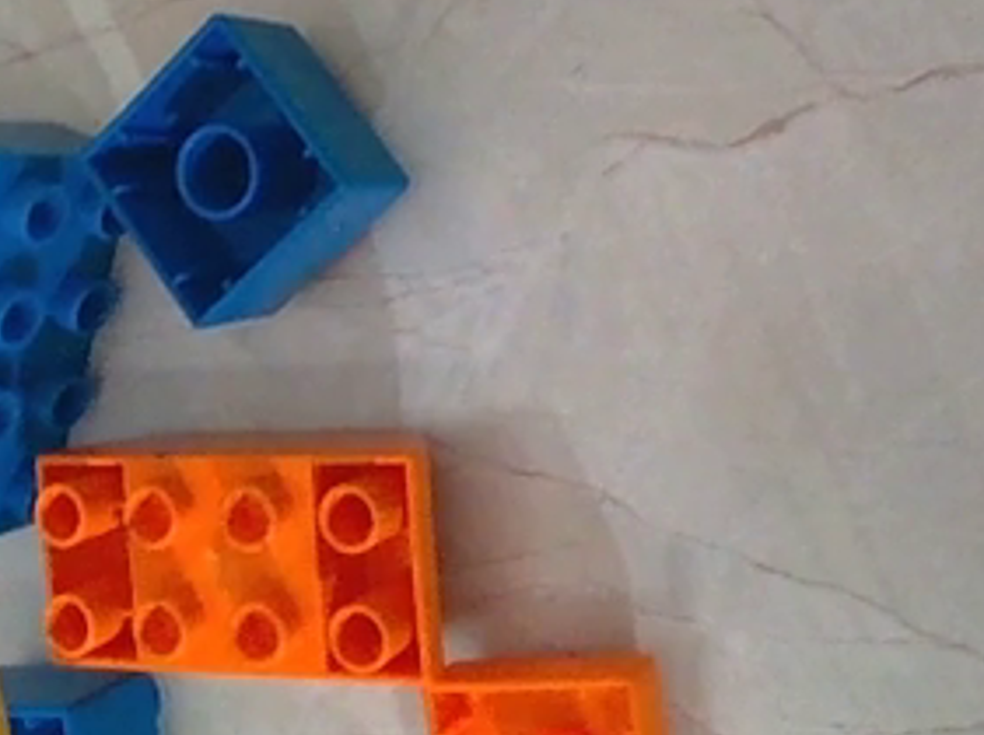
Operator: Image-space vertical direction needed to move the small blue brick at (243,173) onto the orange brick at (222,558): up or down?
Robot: down
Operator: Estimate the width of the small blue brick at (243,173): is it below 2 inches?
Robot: yes
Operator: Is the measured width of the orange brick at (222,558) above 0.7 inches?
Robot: yes
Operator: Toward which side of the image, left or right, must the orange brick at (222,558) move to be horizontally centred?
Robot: right
